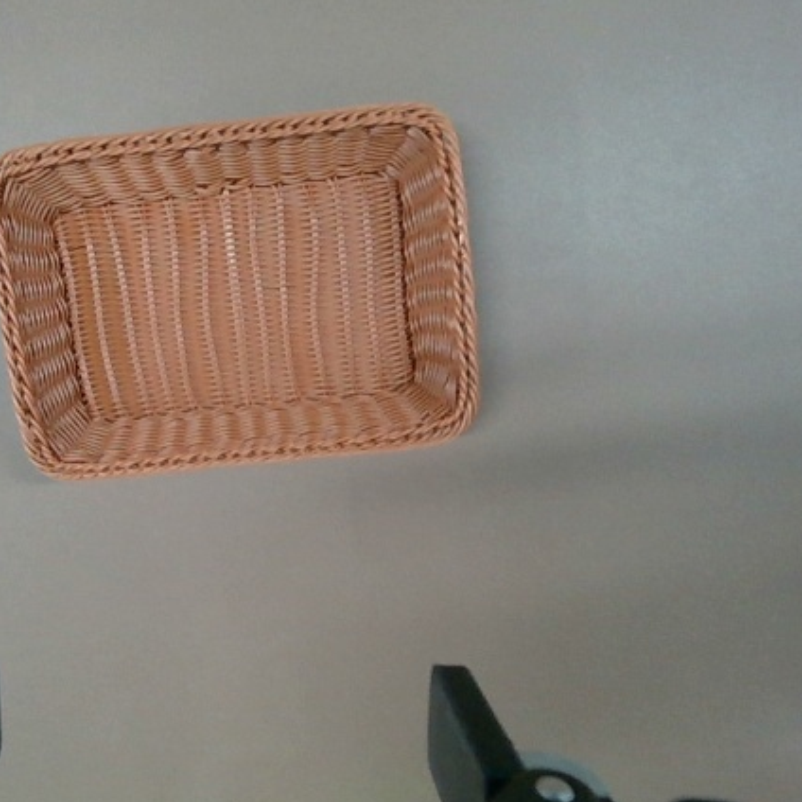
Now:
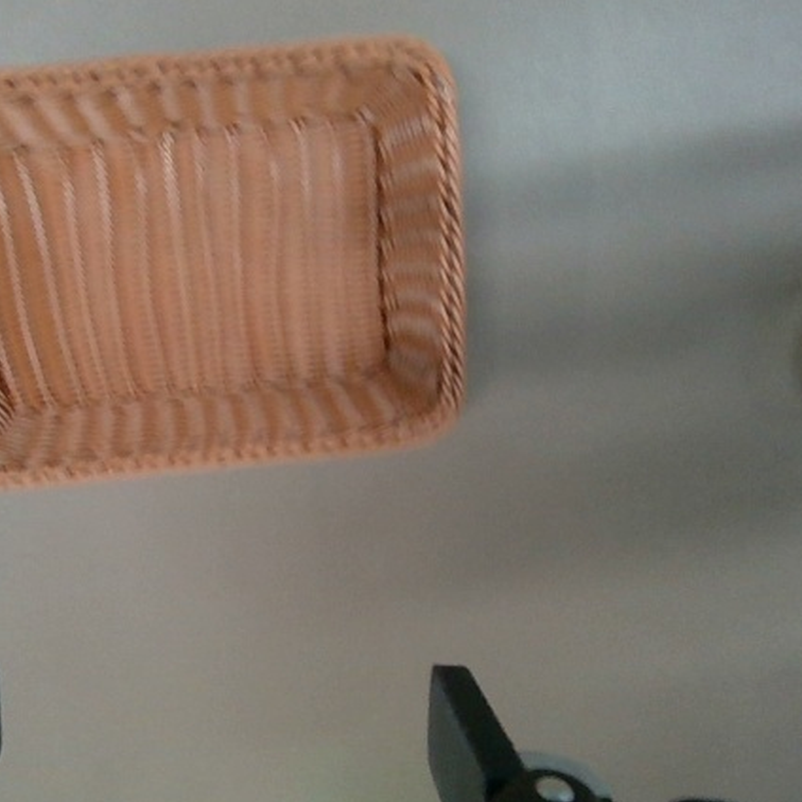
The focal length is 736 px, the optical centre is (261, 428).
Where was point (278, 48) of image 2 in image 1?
[315, 115]
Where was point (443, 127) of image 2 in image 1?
[450, 172]
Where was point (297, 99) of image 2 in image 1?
[331, 158]
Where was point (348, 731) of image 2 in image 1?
[388, 736]
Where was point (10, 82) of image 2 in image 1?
[103, 145]
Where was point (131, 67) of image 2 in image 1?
[197, 132]
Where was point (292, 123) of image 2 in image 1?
[327, 179]
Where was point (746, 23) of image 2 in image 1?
[710, 92]
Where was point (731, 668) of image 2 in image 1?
[765, 685]
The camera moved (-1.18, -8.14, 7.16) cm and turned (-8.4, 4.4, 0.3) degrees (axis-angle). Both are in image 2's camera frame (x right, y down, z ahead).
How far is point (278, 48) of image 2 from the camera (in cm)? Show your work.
Match in image 1: (315, 115)
Lens distortion: small
Corrected for the turn = (315, 115) rotated by (8.4, -4.4, -0.3) degrees = (258, -21)
Parallax in y = -21 − 48 = -69 px
Pixels from centre = -21 − 428 = -449 px
Depth = (focal length × move down − pixels from centre × move ahead) / parallax = (736 × (-8.14) − (-449) × 7.16) / (-69) = (-5991.04 − (-3214.84)) / (-69) = -2776.2 / (-69) = 40.2 cm
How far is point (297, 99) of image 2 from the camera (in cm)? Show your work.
Match in image 1: (331, 158)
Lens distortion: small
Corrected for the turn = (331, 158) rotated by (8.4, -4.4, -0.3) degrees = (275, 29)
Parallax in y = 29 − 99 = -70 px
Pixels from centre = 29 − 428 = -399 px
Depth = (focal length × move down − pixels from centre × move ahead) / parallax = (736 × (-8.14) − (-399) × 7.16) / (-70) = (-5991.04 − (-2856.84)) / (-70) = -3134.2 / (-70) = 44.8 cm
